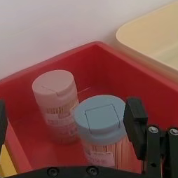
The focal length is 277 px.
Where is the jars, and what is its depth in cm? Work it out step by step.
Pixel: (65, 118)
Opposite edges: (50, 72), (67, 140)
Size in pixels = sqrt((67 - 50)^2 + (140 - 72)^2) = 70 px
Physical size ≈ 8.8 cm
Depth = focal length * physical size / size in pixels = 277 * 8.8 / 70 = 34.8 cm
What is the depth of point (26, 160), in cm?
25.2
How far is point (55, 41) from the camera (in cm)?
40.4
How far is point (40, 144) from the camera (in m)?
0.358
